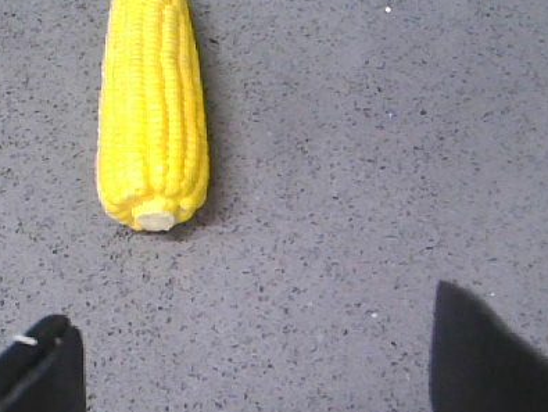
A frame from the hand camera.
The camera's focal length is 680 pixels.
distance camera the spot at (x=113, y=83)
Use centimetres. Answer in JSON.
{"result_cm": 32.1}
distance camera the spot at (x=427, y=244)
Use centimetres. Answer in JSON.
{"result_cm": 32.2}
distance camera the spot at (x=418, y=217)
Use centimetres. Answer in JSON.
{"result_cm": 33.0}
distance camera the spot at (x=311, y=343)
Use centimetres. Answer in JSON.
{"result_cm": 29.7}
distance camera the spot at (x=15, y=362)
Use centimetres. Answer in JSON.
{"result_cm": 9.4}
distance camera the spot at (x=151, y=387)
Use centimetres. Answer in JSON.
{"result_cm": 28.6}
